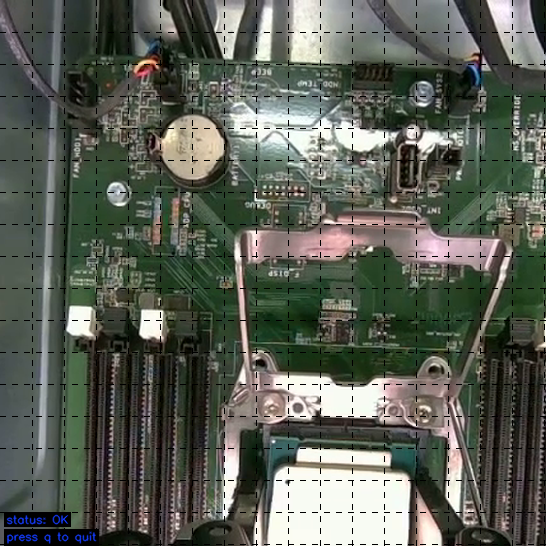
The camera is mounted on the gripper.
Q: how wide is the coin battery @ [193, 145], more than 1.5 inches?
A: no
